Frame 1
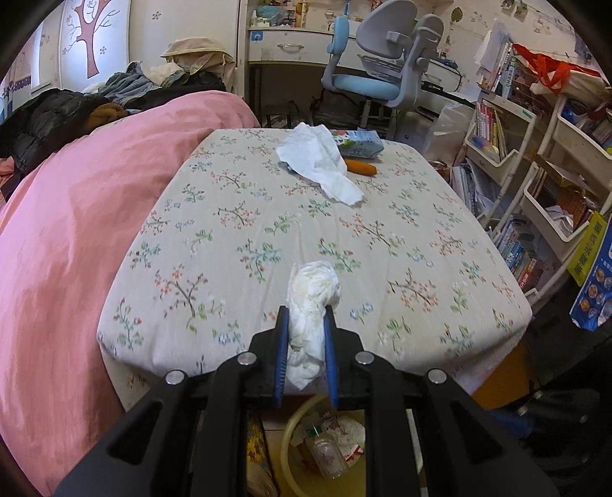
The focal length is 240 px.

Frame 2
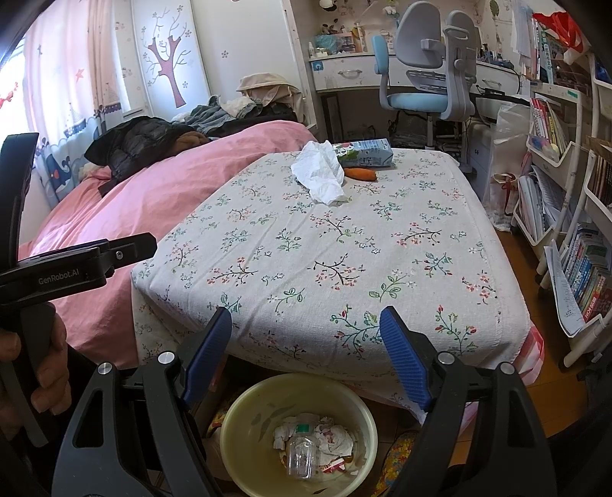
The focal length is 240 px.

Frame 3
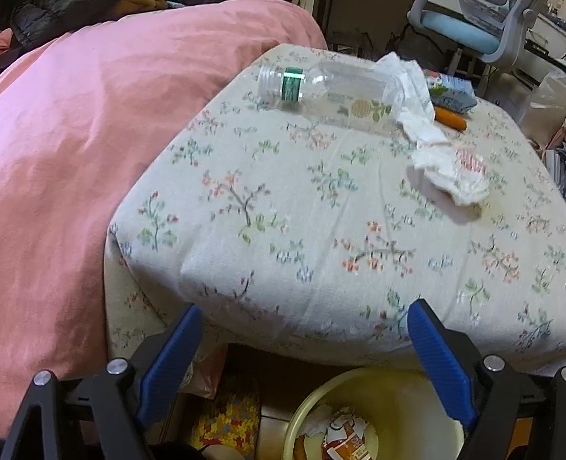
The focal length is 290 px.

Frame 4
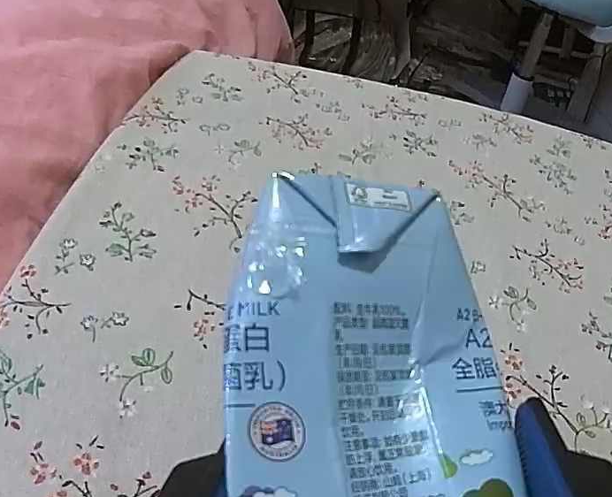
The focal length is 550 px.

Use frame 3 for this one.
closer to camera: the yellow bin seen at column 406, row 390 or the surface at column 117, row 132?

surface at column 117, row 132

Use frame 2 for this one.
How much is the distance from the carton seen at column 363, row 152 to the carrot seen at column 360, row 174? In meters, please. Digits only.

0.050

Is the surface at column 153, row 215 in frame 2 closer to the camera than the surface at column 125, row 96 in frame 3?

no

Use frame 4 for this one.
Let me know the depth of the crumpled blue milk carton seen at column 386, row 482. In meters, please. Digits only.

0.090

